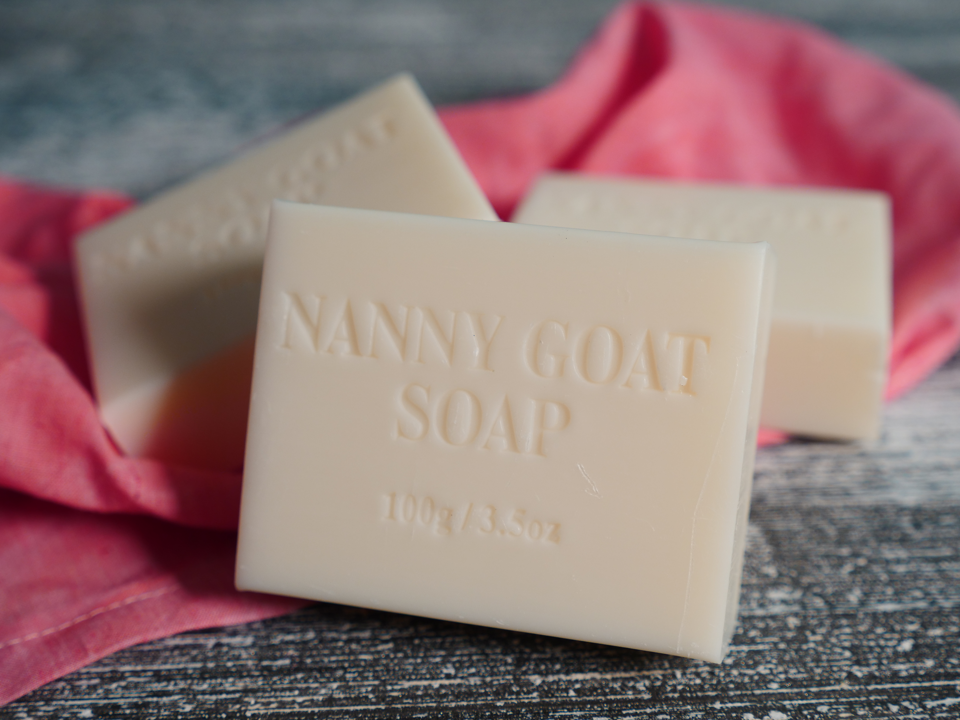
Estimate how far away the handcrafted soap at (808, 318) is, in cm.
29.7
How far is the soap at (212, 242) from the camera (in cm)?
28.1
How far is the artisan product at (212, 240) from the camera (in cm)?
28.1
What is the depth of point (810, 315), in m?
0.285
